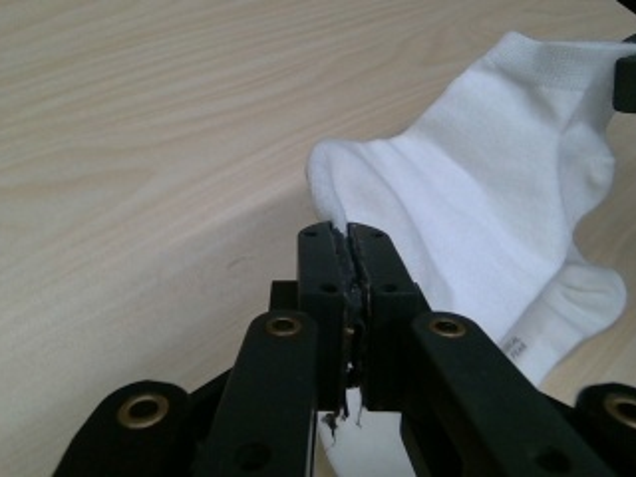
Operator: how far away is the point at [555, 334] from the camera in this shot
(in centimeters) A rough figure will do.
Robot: It's roughly 20 cm from the lens.
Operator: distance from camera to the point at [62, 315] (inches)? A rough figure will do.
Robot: 6 in from the camera.
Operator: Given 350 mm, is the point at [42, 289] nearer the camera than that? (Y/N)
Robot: Y
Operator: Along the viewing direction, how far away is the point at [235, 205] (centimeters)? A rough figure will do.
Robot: That's 20 cm.
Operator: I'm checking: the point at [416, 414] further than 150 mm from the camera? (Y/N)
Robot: N
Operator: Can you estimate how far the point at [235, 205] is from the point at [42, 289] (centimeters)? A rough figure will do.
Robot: Roughly 8 cm in a straight line.
